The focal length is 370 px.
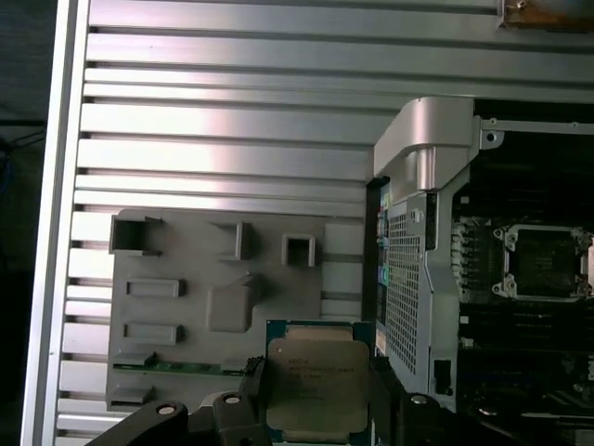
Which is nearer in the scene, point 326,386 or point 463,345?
point 326,386

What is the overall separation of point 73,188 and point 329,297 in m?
0.301

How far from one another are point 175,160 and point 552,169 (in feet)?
1.267

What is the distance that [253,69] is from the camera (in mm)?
402

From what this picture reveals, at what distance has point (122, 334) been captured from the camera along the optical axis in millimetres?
370

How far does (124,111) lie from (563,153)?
42.9 centimetres

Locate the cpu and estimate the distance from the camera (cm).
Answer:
[316,377], 15.2 cm

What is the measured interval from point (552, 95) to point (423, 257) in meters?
0.303

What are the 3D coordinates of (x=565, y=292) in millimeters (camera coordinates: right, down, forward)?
(268, 65, 361)

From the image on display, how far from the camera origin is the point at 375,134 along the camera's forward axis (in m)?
0.395

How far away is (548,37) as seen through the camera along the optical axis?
1.308 feet

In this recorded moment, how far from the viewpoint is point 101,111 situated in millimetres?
402

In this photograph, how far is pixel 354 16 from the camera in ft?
1.321

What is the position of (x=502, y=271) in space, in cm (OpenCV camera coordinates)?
(20.6, 4.5, 36.3)

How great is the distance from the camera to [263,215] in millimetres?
389

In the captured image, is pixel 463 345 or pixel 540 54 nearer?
pixel 463 345

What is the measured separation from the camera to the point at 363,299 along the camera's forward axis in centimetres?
36.9
